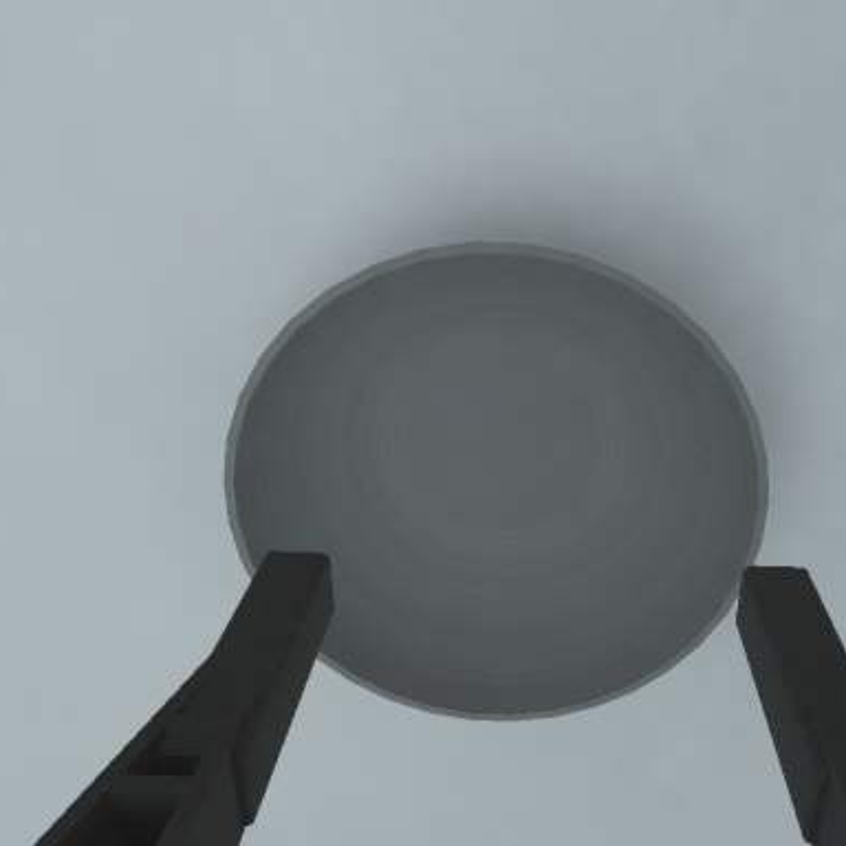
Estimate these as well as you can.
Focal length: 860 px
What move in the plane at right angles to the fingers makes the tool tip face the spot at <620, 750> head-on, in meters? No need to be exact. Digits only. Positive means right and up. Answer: (0.03, -0.19)
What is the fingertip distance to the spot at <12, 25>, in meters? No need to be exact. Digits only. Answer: 0.24
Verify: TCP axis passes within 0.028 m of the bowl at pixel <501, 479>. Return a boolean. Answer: false
